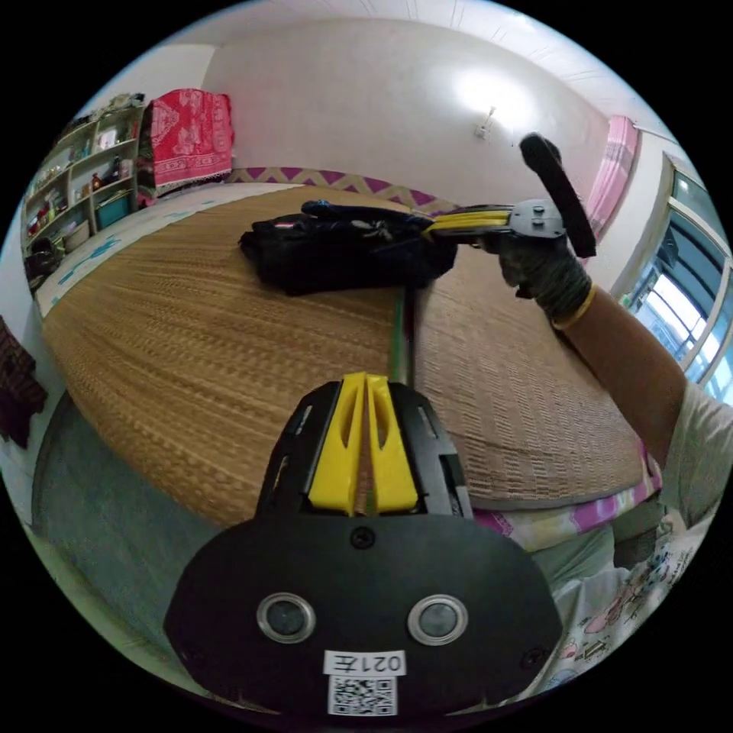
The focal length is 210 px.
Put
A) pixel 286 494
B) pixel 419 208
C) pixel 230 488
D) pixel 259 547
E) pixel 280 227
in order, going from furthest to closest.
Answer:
pixel 419 208, pixel 280 227, pixel 230 488, pixel 286 494, pixel 259 547

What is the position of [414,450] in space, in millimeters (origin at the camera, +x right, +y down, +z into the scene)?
(16, 29, 78)

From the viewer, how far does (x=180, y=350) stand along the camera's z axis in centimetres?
23.1

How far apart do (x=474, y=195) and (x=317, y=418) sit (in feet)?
7.538

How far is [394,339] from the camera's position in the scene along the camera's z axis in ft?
1.167

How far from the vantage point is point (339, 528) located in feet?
0.157

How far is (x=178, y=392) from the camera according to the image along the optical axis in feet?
0.650

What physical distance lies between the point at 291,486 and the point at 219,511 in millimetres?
167

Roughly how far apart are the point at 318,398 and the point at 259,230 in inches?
19.08

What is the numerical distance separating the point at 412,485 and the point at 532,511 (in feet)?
1.074

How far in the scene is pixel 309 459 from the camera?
73mm

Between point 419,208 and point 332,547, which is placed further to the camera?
point 419,208

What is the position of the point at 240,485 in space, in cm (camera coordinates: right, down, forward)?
(-12.5, 10.8, 16.6)

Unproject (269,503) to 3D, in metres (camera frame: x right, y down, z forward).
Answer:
(-0.033, 0.042, 0.058)

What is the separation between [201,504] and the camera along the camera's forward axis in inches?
5.59

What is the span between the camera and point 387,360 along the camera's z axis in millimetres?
322

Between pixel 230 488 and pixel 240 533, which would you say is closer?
pixel 240 533

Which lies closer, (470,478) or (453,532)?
(453,532)

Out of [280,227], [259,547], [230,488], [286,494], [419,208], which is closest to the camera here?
[259,547]

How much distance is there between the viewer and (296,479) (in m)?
0.066

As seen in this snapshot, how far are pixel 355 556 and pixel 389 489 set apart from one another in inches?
1.04

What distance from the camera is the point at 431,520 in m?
0.050

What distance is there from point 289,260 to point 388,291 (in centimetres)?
21.7
